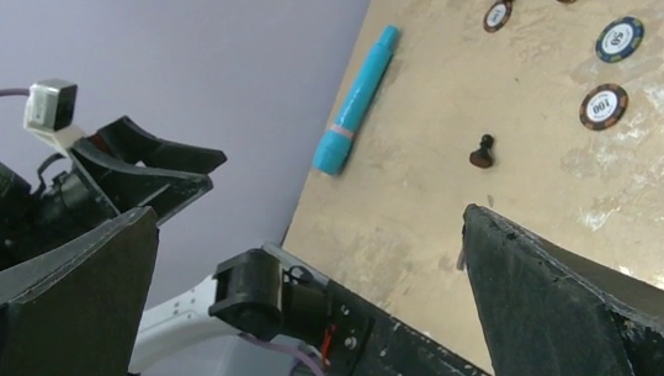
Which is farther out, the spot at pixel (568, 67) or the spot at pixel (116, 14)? spot at pixel (116, 14)
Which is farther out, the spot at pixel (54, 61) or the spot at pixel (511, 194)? spot at pixel (54, 61)
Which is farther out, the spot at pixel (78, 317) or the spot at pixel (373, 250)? spot at pixel (373, 250)
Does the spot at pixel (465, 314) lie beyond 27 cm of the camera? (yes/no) Yes
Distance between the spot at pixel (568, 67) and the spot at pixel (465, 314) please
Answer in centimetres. 24.0
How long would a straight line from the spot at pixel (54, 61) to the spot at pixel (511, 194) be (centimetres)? 68.2
